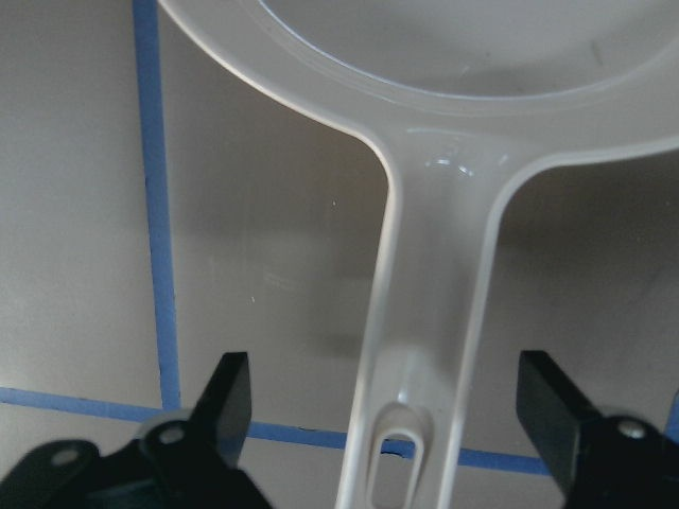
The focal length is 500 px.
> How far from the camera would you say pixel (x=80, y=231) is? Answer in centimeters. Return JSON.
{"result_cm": 22.1}
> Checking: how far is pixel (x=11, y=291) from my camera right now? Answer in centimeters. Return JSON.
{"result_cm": 23.4}
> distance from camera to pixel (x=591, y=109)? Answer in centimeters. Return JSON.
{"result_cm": 17.2}
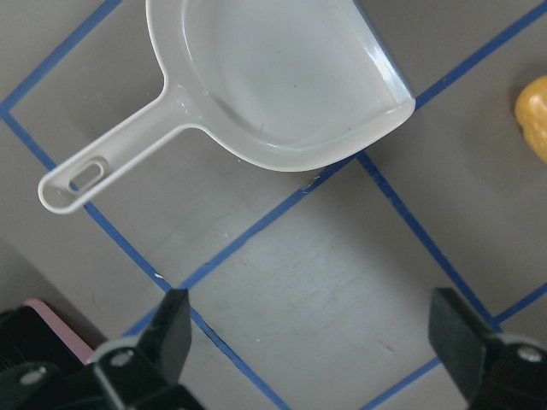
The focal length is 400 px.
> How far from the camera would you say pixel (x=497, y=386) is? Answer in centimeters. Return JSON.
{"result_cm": 8.9}
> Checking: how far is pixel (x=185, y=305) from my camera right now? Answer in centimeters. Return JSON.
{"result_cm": 13.4}
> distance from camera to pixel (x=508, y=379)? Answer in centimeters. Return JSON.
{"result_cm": 9.1}
